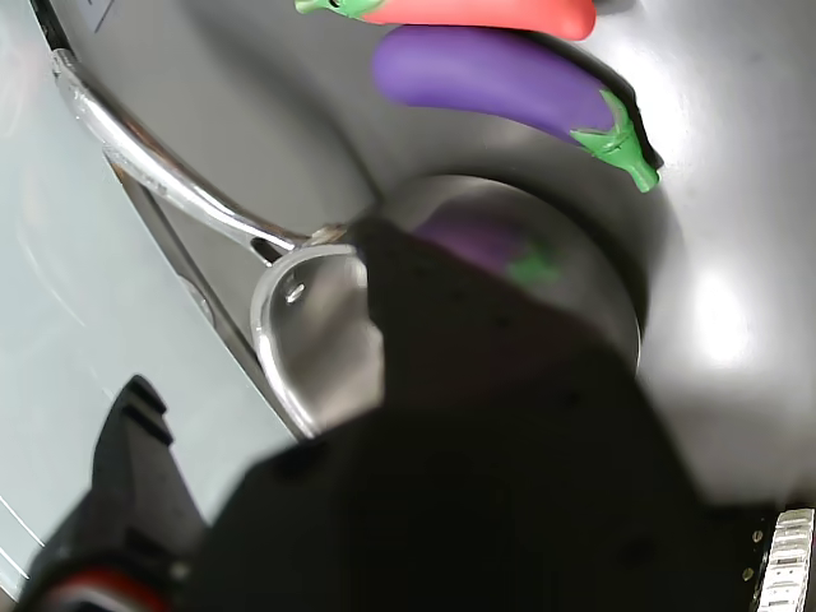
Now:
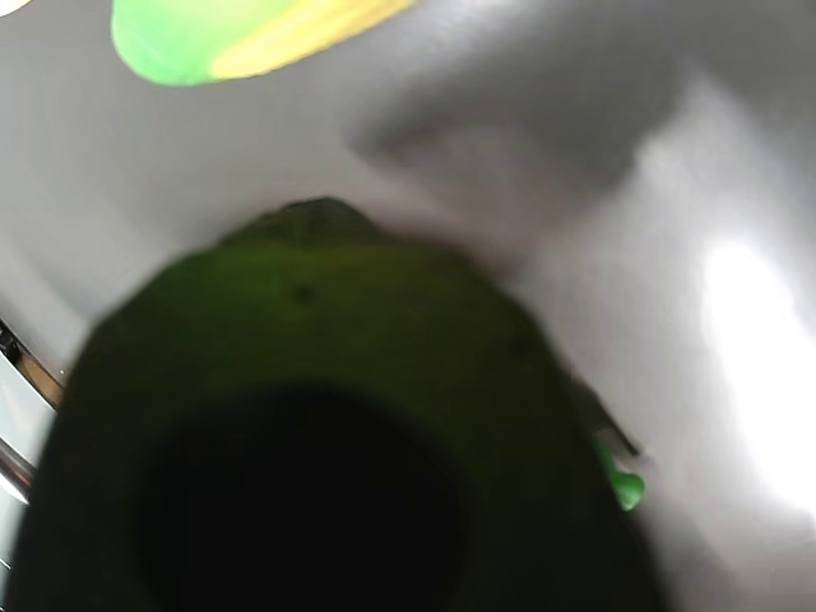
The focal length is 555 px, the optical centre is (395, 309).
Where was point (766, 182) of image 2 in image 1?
out of view
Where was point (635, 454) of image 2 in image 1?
[653, 162]
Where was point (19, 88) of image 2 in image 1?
out of view
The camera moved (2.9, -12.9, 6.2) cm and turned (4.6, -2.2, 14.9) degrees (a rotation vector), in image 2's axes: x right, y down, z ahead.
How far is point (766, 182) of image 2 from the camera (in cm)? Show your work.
Match in image 1: out of view, so can't triangulate
Depth ≈ 8.8 cm
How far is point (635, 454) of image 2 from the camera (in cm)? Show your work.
Match in image 1: (653, 162)
Lens distortion: too large to triangulate
Depth ≈ 16.5 cm
